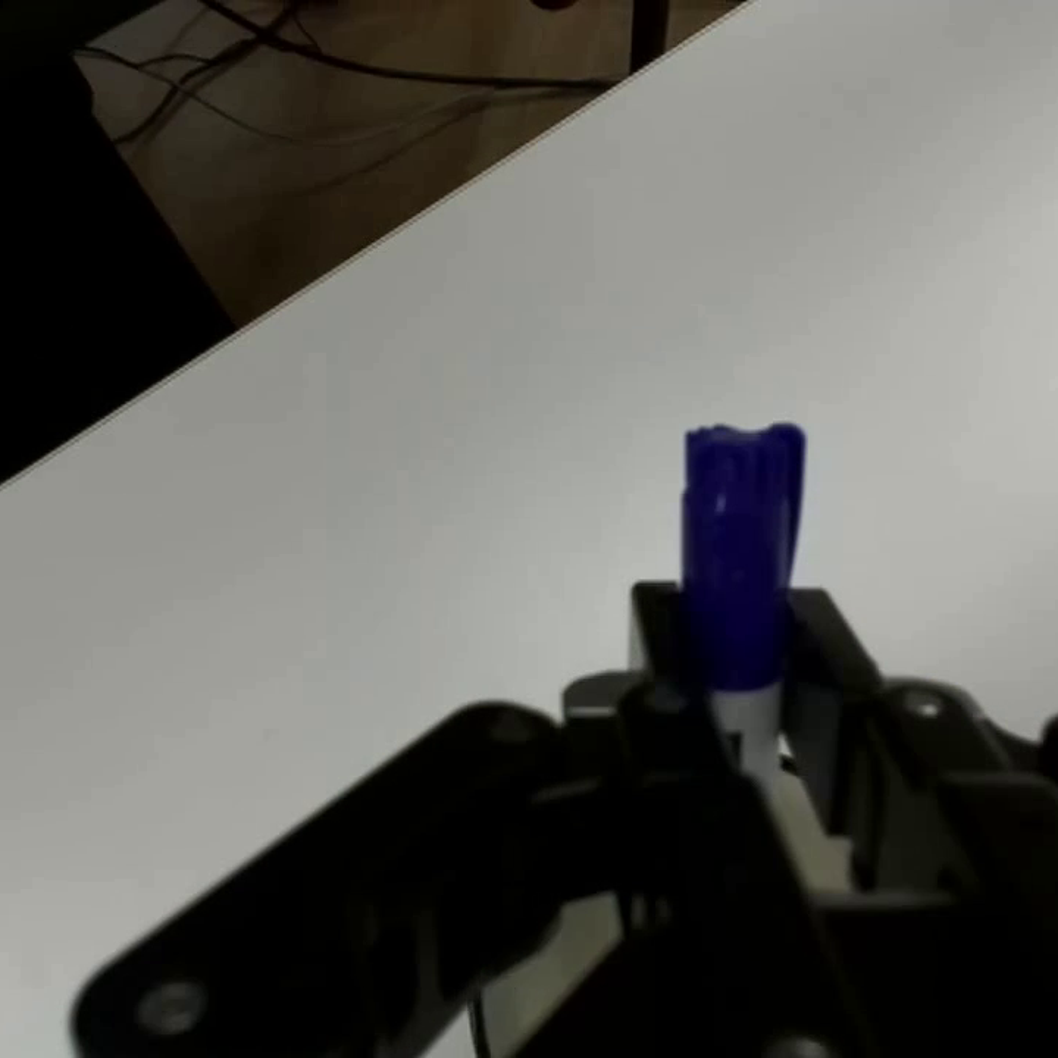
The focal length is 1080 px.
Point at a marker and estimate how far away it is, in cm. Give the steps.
Pixel: (744, 460)
Edges: (684, 598), (787, 603)
Size in pixels = √((787 - 684)² + (603 - 598)²) = 103 px
True size ≈ 1.5 cm
Distance from the camera = focal length × true size / size in pixels = 1080 × 1.5 / 103 = 15.7 cm
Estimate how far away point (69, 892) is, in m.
0.31
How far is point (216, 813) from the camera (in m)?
0.31
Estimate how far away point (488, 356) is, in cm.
35.1
